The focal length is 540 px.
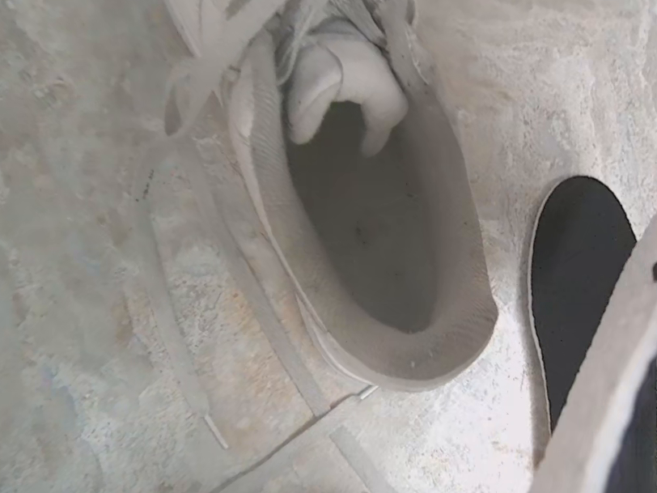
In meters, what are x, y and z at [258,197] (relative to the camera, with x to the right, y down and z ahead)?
(-0.021, -0.015, 0.185)

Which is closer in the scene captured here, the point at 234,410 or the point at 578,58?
the point at 234,410

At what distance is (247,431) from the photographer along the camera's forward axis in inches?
10.72

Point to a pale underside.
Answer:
(595,404)

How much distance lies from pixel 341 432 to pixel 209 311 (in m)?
0.084

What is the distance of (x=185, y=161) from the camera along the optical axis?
0.279 m

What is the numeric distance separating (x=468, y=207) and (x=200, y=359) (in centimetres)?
14.7

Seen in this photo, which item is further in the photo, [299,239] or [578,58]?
[578,58]

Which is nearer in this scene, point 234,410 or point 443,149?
point 443,149

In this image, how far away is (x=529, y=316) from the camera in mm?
283

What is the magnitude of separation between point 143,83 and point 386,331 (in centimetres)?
17.5

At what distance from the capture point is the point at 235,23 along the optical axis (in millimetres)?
177

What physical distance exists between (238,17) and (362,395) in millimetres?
173

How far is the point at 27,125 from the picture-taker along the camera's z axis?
275 mm

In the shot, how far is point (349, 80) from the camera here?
171 millimetres

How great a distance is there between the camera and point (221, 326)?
0.901ft

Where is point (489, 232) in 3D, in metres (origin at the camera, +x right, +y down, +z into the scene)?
(0.089, -0.006, 0.288)

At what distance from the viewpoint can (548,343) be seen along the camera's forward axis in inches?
10.98
